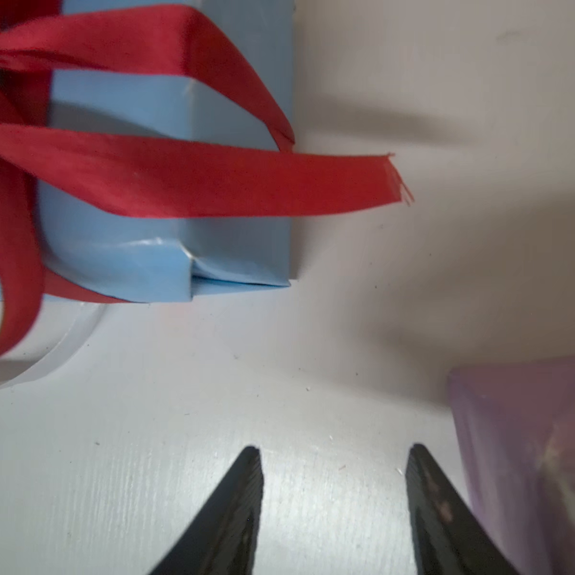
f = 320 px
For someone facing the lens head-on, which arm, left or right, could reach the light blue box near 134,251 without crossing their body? Right.
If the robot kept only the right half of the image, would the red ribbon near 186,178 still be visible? No.
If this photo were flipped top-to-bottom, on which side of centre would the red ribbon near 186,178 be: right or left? Left.
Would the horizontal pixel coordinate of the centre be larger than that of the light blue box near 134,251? Yes.
